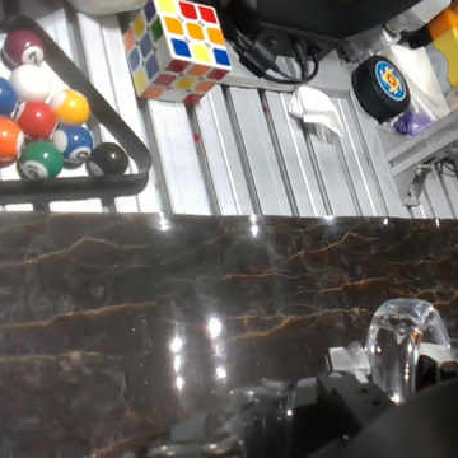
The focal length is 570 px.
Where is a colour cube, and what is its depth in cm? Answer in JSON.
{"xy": [180, 62], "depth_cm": 41.9}
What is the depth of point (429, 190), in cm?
68.2
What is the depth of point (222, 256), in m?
0.438
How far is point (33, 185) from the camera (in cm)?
35.5
